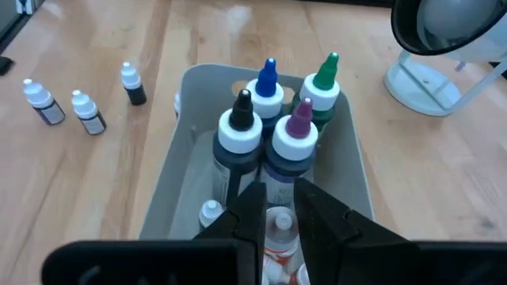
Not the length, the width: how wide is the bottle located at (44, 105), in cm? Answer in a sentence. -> The estimated width of the bottle located at (44, 105) is 1.9 cm.
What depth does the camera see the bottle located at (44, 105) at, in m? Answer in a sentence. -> Along the camera's viewing axis, the bottle located at (44, 105) is 0.239 m out.
